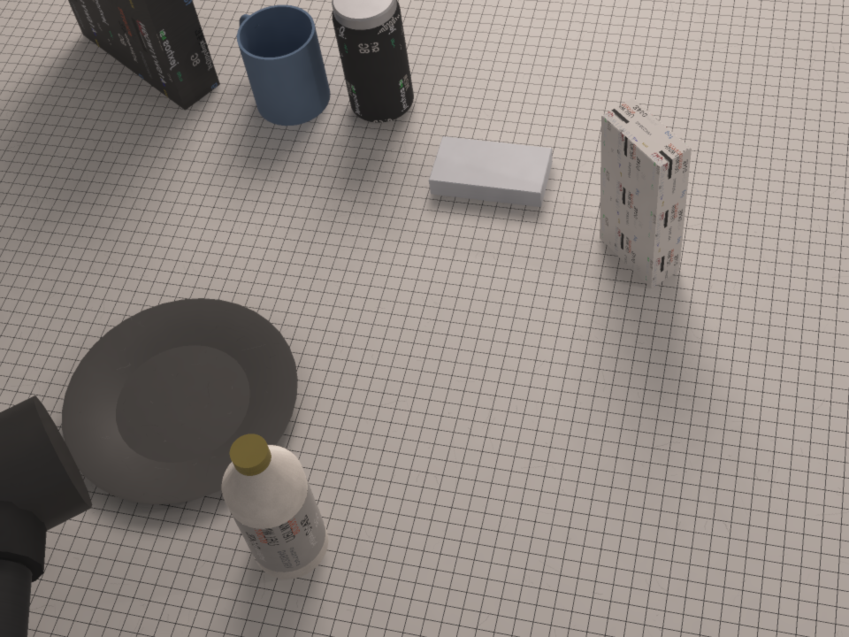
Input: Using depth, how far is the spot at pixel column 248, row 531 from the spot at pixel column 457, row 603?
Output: 0.19 m.
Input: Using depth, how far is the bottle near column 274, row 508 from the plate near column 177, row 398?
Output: 0.25 m.
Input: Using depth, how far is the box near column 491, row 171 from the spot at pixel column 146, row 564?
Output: 0.52 m.
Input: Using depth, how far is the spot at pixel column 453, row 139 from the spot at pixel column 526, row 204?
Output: 0.11 m.
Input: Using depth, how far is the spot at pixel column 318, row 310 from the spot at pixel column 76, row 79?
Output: 0.47 m.
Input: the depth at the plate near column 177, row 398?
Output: 1.20 m.
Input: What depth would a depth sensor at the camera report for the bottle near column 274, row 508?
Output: 0.99 m.
